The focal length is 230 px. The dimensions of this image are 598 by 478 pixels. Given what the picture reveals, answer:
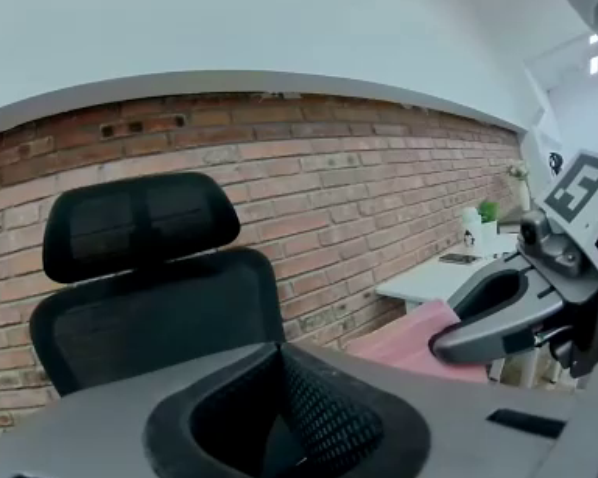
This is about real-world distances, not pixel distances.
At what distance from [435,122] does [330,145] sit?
0.88m

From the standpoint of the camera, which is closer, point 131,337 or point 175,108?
point 131,337

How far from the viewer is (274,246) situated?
2.392 feet

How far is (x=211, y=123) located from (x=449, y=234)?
1313mm

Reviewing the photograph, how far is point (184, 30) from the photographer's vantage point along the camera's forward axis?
0.48 meters

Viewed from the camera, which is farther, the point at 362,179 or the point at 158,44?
the point at 362,179

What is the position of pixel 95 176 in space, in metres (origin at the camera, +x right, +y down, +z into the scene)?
(-0.570, -0.175, 0.503)

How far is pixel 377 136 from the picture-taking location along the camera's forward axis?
3.209ft

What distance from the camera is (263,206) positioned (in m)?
0.72

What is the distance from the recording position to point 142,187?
0.42 meters

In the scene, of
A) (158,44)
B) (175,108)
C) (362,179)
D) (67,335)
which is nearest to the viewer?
(67,335)

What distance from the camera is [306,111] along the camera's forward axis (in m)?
0.81

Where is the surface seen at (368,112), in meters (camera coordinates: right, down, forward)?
(0.322, -0.564, 0.963)

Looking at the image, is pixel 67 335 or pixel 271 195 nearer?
pixel 67 335

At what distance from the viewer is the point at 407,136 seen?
1.09 meters

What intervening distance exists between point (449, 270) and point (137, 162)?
117.2cm

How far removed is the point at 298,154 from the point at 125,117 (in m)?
0.58

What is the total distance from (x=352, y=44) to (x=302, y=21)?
0.749ft

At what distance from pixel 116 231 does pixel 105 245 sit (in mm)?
36

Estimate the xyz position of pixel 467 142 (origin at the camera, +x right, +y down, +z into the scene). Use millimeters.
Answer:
(1242, -683, 1455)

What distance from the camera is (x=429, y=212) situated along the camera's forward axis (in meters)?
1.14

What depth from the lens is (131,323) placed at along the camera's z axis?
0.42 m

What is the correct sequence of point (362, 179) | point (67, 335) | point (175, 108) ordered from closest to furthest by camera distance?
point (67, 335), point (175, 108), point (362, 179)
